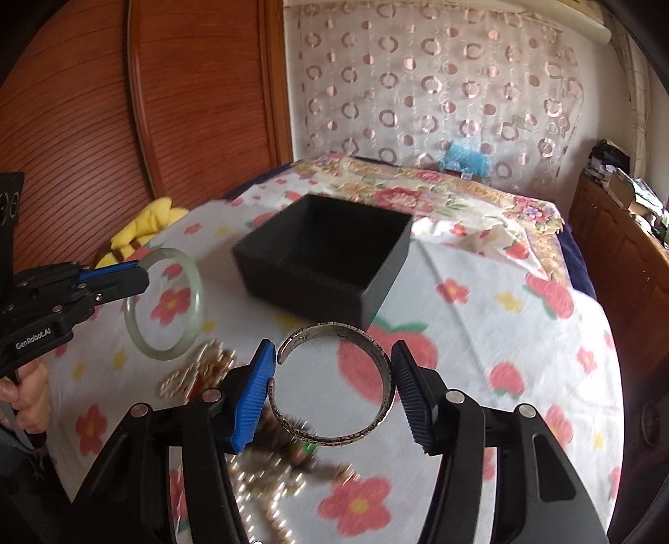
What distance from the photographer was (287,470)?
4.86 inches

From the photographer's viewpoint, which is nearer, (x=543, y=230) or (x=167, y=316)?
(x=167, y=316)

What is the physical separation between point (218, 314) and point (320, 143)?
7.244 feet

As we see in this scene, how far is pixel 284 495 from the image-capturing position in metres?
0.117

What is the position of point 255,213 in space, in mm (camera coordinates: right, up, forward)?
(-124, 109, 387)

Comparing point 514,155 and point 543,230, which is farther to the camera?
point 514,155

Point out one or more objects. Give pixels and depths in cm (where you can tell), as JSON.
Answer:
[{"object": "silver cuff", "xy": [347, 331]}, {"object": "black box", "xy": [322, 260], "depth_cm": 28.1}, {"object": "bed", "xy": [523, 347], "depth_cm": 18.2}]

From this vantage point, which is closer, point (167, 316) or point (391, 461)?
point (391, 461)

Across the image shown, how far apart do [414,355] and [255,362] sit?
0.452 ft

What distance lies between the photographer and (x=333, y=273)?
260 millimetres

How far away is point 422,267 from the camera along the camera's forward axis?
10.60 inches

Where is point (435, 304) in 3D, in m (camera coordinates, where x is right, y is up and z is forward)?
(0.096, -0.021, 0.230)

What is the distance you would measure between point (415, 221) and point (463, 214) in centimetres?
28.3

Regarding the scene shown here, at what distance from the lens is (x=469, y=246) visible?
0.752 m

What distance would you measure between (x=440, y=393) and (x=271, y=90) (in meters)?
1.440

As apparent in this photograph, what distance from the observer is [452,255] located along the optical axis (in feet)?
0.930

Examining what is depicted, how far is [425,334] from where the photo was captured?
20.6 centimetres

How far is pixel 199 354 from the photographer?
0.193 meters
